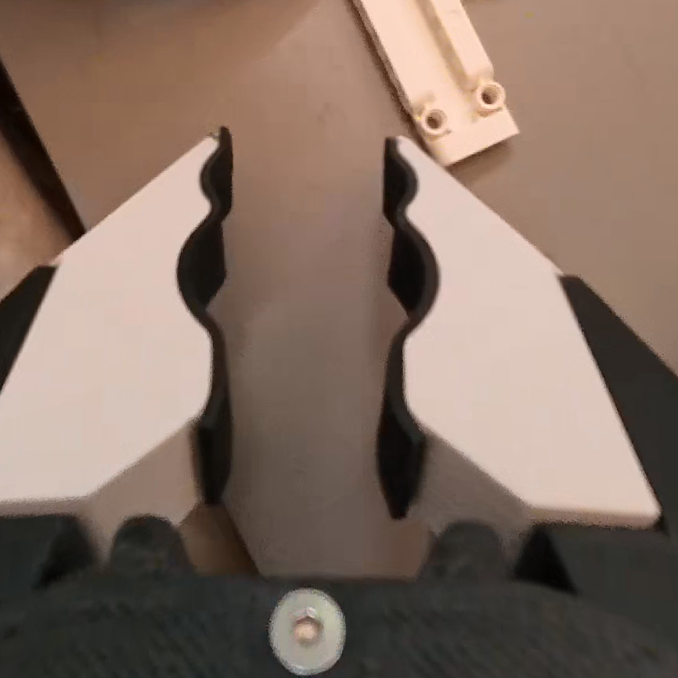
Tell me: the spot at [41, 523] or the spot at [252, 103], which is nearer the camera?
spot at [41, 523]
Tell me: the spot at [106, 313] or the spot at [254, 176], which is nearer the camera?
spot at [106, 313]
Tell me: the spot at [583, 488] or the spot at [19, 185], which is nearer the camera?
spot at [583, 488]
